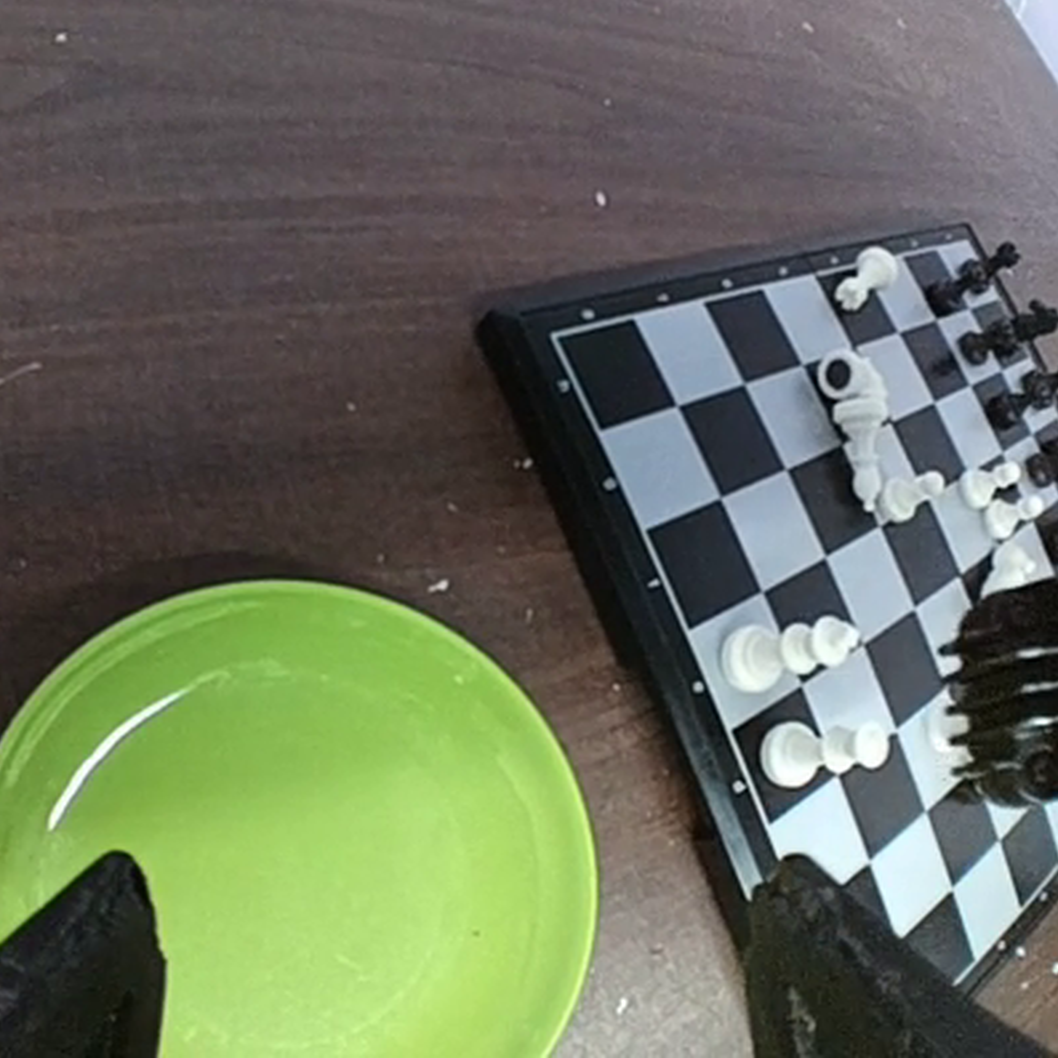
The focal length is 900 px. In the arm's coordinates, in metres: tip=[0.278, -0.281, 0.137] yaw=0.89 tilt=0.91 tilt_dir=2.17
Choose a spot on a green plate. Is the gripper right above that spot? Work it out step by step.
Green plate: pixel (350, 816)
Where the gripper would land: (280, 864)
Gap right in the picture ≈ 0.018 m
Gap up in the picture ≈ 0.013 m
Picture right, in the arm's axes = (cos(yaw), sin(yaw)) = (cos(0.89), sin(0.89)) = (0.629, 0.777)
Picture up, in the arm's axes = (-sin(yaw), cos(yaw)) = (-0.777, 0.629)
Move = gap right × picture right + gap up × picture up = 0.018 × (0.629, 0.777) + 0.013 × (-0.777, 0.629) = (0.001, 0.022) m
Target = tip + move = (0.278, -0.281) + (0.001, 0.022) = (0.279, -0.259) m
Distance to move = √(0.001² + 0.022²) = 0.022 m
Lined up (within 0.02 m)? 0.022 ≥ 0.02, so no
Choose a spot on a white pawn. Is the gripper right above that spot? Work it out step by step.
White pawn: pixel (878, 270)
Where the gripper would land: (280, 864)
Gap right in the picture ≈ 0.207 m
Gap up in the picture ≈ 0.206 m
Picture right, in the arm's axes = (cos(yaw), sin(yaw)) = (cos(0.89), sin(0.89)) = (0.629, 0.777)
Picture up, in the arm's axes = (-sin(yaw), cos(yaw)) = (-0.777, 0.629)
Move = gap right × picture right + gap up × picture up = 0.207 × (0.629, 0.777) + 0.206 × (-0.777, 0.629) = (-0.030, 0.290) m
Target = tip + move = (0.278, -0.281) + (-0.030, 0.290) = (0.248, 0.009) m
Distance to move = √((-0.030)² + 0.290²) = 0.292 m
Lined up (within 0.02 m)? 0.292 ≥ 0.02, so no
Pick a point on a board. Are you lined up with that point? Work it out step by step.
Board: pixel (675, 419)
Where the gripper would land: (280, 864)
Gap right in the picture ≈ 0.110 m
Gap up in the picture ≈ 0.130 m
Picture right, in the arm's axes = (cos(yaw), sin(yaw)) = (cos(0.89), sin(0.89)) = (0.629, 0.777)
Picture up, in the arm's axes = (-sin(yaw), cos(yaw)) = (-0.777, 0.629)
Move = gap right × picture right + gap up × picture up = 0.110 × (0.629, 0.777) + 0.130 × (-0.777, 0.629) = (-0.032, 0.167) m
Target = tip + move = (0.278, -0.281) + (-0.032, 0.167) = (0.246, -0.114) m
Distance to move = √((-0.032)² + 0.167²) = 0.170 m
Lined up (within 0.02 m)? 0.170 ≥ 0.02, so no
